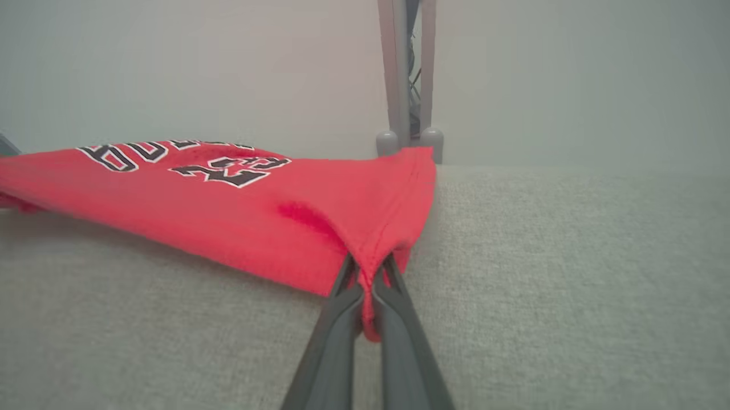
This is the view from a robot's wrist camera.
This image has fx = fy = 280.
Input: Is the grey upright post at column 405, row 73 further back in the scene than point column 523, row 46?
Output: Yep.
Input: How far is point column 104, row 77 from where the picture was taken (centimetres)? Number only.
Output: 49.9
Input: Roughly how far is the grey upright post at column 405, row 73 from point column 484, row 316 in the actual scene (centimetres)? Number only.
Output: 37.8
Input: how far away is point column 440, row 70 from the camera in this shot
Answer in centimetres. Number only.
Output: 39.5
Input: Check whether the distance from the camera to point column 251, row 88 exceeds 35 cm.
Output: Yep.
